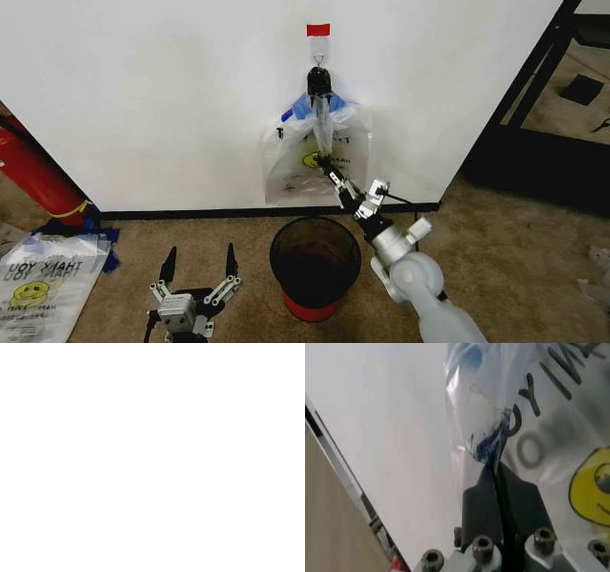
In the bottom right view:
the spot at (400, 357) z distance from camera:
0.5 m
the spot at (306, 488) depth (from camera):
1.8 m
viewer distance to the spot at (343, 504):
1.9 m
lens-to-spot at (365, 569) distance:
1.9 m
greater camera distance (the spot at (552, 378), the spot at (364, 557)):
the spot at (364, 557)
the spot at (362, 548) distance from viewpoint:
1.9 m
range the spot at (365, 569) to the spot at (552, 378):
2.0 m
